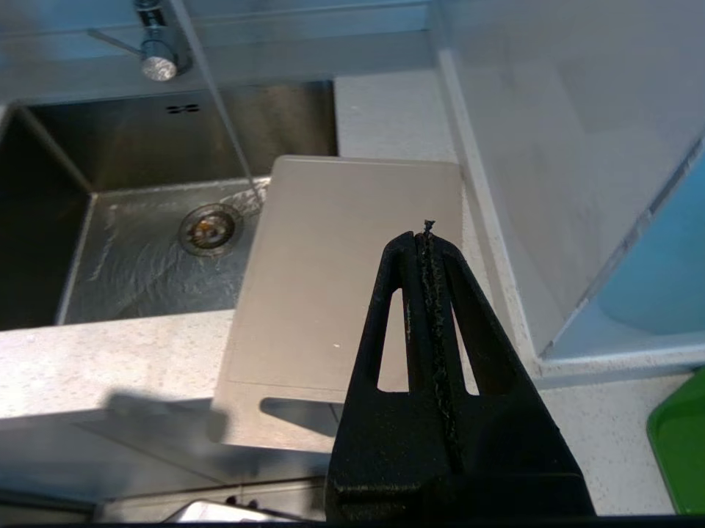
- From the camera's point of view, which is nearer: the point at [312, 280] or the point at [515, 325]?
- the point at [515, 325]
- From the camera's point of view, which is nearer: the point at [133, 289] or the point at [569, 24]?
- the point at [569, 24]
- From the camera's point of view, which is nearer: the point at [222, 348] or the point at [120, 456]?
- the point at [222, 348]
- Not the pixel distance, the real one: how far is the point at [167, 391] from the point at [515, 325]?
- 14.1 in
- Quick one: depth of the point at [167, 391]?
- 19.5 in
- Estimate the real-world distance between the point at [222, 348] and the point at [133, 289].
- 15.2 in
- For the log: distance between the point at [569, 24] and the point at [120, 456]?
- 32.8 in
